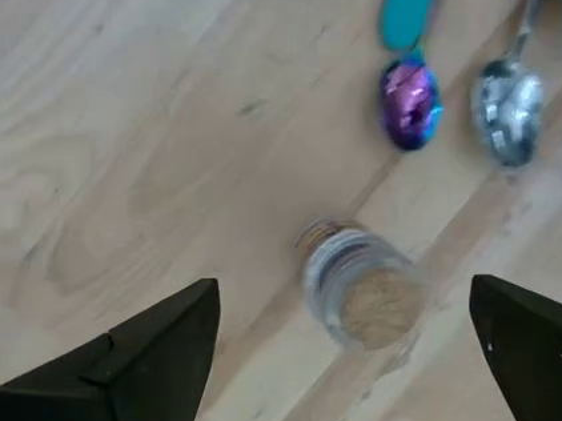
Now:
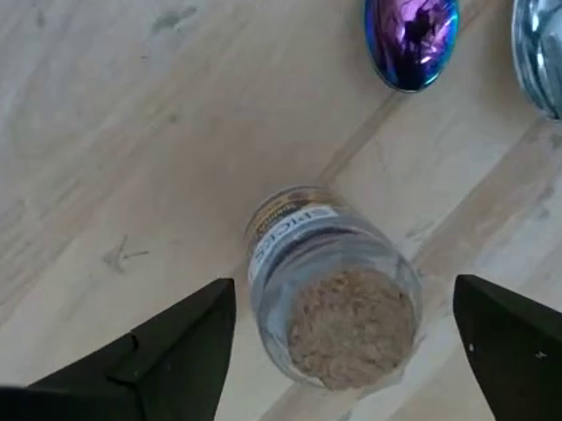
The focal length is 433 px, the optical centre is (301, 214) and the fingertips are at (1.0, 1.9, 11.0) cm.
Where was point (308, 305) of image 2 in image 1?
[354, 291]
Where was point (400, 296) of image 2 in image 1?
[410, 285]
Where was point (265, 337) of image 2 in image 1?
[325, 314]
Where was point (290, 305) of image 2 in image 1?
[341, 293]
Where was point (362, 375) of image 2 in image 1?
[388, 337]
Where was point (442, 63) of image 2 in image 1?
[431, 134]
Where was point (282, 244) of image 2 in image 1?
[330, 255]
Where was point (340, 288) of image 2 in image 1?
[374, 280]
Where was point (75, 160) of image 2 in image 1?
[180, 204]
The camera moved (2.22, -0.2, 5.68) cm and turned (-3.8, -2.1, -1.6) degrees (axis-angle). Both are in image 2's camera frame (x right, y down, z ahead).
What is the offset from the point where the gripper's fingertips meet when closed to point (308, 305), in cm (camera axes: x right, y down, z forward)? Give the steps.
Match in image 1: (354, 291)
Lens distortion: small
Corrected for the turn = (354, 291) rotated by (3.8, 2.1, 1.6) degrees = (368, 264)
Disparity in x = 368 − 308 = 60 px
Pixels from centre = 368 − 301 = 67 px
Depth = (focal length × move right − pixels from centre × move ahead) ÷ disparity = (433 × 2.22 − 67 × 5.68) ÷ 60 = (961.26 − 380.56) ÷ 60 = 580.7 ÷ 60 = 9.7 cm
Right of the camera = (x − centre x) × depth ÷ focal length = (308 − 301) × 9.7 ÷ 433 = 0.2 cm
Down from the camera = (y − centre y) × depth ÷ focal length = (305 − 214) × 9.7 ÷ 433 = 2.0 cm
From the fingertips = (right, down, depth) − fingertips = (0.2, 2.0, 9.7) − (1.0, 1.9, 11.0) = (-0.8, 0.1, -1.3) cm
Is that point where the fingertips would close? yes
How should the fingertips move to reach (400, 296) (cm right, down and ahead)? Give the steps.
Match in image 1: (410, 285)
Lens distortion: small
Corrected for the turn = (410, 285) rotated by (3.8, 2.1, 1.6) degrees = (424, 260)
Disparity in y = 260 − 296 = -36 px
Pixels from centre = 260 − 214 = 46 px
Depth = (focal length × move down − pixels from centre × move ahead) ÷ disparity = (433 × (-0.2) − 46 × 5.68) ÷ (-36) = (-86.6 − 261.28) ÷ (-36) = -347.88 ÷ (-36) = 9.7 cm
Right of the camera = (x − centre x) × depth ÷ focal length = (400 − 301) × 9.7 ÷ 433 = 2.2 cm
Down from the camera = (y − centre y) × depth ÷ focal length = (296 − 214) × 9.7 ÷ 433 = 1.8 cm
From the fingertips = (right, down, depth) − fingertips = (2.2, 1.8, 9.7) − (1.0, 1.9, 11.0) = (1.2, -0.1, -1.3) cm
Is that point where the fingertips would close? yes
